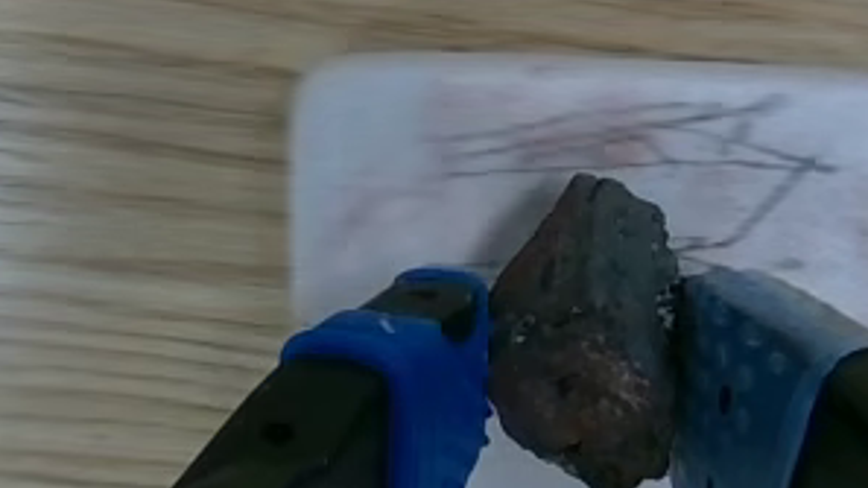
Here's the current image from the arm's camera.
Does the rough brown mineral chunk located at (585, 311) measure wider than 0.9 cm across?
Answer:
Yes.
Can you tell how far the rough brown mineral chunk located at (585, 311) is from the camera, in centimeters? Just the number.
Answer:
12.4
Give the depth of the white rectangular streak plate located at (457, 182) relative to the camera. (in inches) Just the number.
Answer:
4.6
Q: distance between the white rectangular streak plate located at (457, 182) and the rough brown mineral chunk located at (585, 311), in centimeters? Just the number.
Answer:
2.0
